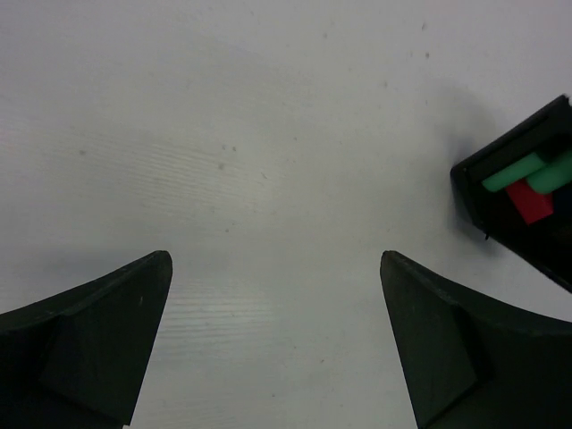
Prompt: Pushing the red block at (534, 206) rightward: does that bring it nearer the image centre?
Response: No

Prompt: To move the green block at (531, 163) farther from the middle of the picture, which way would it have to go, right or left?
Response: Right

